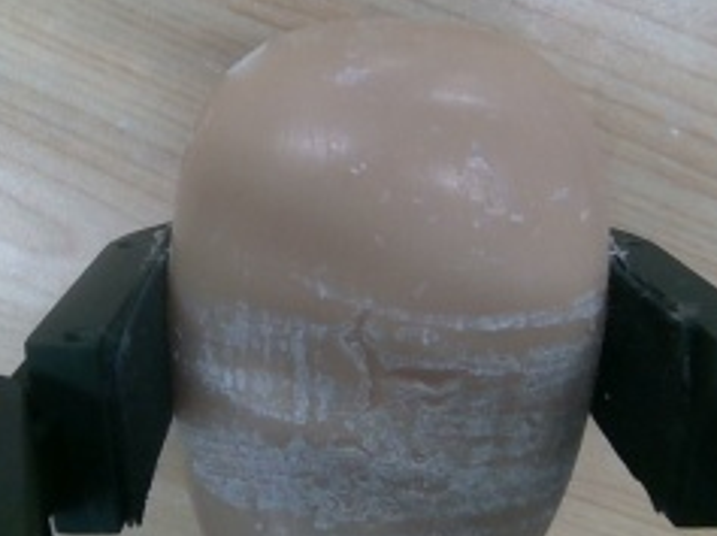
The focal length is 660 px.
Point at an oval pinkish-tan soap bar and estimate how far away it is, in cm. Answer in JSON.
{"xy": [388, 258], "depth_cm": 7.1}
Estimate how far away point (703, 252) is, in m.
0.117
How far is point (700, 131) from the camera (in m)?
0.109
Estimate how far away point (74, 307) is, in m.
0.073
